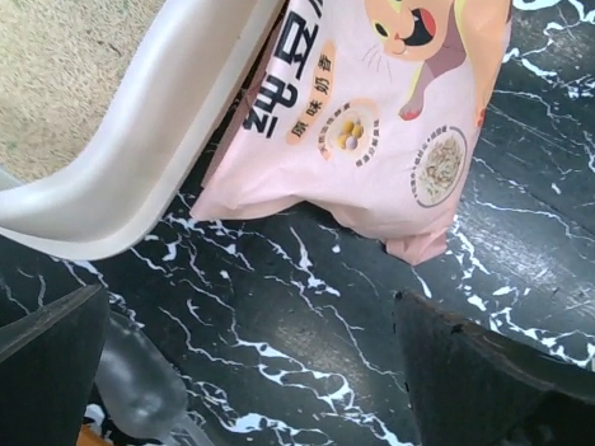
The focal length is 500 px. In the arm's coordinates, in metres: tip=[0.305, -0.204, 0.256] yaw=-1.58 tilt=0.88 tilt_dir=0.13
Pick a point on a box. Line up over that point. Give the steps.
Box: at (164, 140)
Going straight down, the gripper lands at: (303, 259)
Error right in the image: about -0.076 m
Error up in the image: about 0.074 m
Image right, in the arm's axes = (cos(yaw), sin(yaw)) = (cos(-1.58), sin(-1.58)) = (-0.009, -1.000)
Image up, in the arm's axes = (-sin(yaw), cos(yaw)) = (1.000, -0.009)
Move = error right * image right + error up * image up = -0.076 * (-0.009, -1.000) + 0.074 * (1.000, -0.009) = (0.075, 0.075) m
Goal = tip + move = (0.305, -0.204) + (0.075, 0.075) = (0.380, -0.129) m
Distance to move = sqrt(0.075^2 + 0.075^2) = 0.106 m
Lined up to begin with (within 0.02 m)? 0.106 >= 0.02, so no
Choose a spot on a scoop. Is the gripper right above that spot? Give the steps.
Scoop: at (151, 400)
Going straight down, the gripper lands at: (303, 259)
Error right in the image: about -0.119 m
Error up in the image: about -0.115 m
Image right, in the arm's axes = (cos(yaw), sin(yaw)) = (cos(-1.58), sin(-1.58)) = (-0.009, -1.000)
Image up, in the arm's axes = (-sin(yaw), cos(yaw)) = (1.000, -0.009)
Move = error right * image right + error up * image up = -0.119 * (-0.009, -1.000) + (-0.115) * (1.000, -0.009) = (-0.114, 0.120) m
Goal = tip + move = (0.305, -0.204) + (-0.114, 0.120) = (0.191, -0.084) m
Distance to move = sqrt((-0.114)^2 + 0.120^2) = 0.166 m
Lined up (within 0.02 m)? 0.166 >= 0.02, so no
